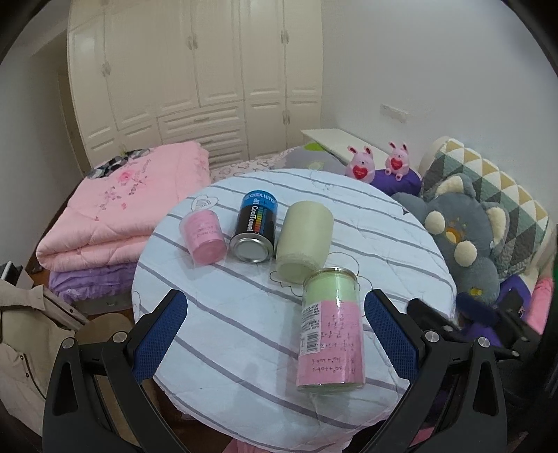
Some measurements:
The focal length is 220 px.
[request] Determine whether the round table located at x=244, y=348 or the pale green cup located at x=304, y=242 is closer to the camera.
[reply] The round table
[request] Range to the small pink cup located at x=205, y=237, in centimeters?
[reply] Roughly 29.8 cm
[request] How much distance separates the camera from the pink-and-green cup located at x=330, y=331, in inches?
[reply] Roughly 7.0 in
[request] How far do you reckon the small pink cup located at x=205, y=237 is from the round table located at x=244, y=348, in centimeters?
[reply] Roughly 16.2 cm
